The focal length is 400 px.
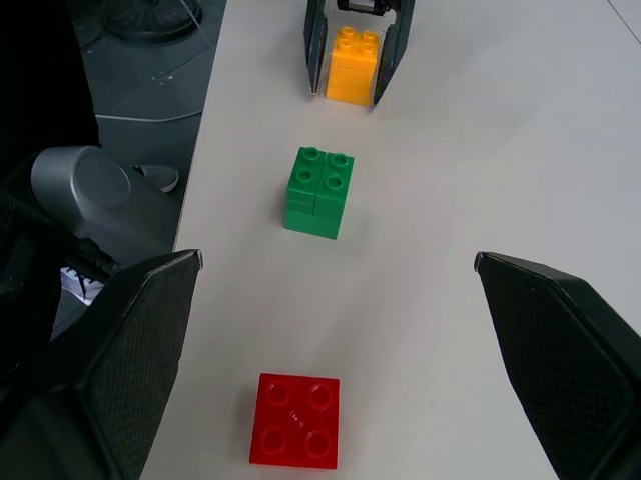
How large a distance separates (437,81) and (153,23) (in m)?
1.309

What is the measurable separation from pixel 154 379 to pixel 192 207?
0.176m

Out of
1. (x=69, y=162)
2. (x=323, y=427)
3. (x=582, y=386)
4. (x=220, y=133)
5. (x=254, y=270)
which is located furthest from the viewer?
(x=69, y=162)

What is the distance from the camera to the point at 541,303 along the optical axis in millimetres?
74

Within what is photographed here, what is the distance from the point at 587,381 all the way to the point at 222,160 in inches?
9.14

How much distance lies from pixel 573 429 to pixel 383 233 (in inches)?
6.79

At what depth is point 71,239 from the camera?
14.18 inches

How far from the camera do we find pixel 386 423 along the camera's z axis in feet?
0.576

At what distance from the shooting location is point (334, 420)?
0.143m

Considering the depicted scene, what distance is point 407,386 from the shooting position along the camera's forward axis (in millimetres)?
185

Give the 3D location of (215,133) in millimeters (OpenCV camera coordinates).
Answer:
(-68, -73, 270)

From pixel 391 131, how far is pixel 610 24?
0.291m

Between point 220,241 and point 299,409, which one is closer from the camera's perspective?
point 299,409

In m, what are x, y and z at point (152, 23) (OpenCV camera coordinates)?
(-0.540, -0.719, 1.293)

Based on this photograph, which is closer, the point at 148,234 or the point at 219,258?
the point at 219,258

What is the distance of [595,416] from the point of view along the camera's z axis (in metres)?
0.061

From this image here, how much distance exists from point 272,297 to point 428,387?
3.46 inches

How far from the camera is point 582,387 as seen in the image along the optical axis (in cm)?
6.3

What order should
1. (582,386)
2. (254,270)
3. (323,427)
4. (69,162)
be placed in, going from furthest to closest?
1. (69,162)
2. (254,270)
3. (323,427)
4. (582,386)

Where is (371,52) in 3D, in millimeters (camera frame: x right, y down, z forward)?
(37, -126, 263)

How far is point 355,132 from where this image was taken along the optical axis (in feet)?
0.908

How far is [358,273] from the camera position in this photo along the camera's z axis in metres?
0.218

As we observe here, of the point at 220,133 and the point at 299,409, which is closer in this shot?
the point at 299,409
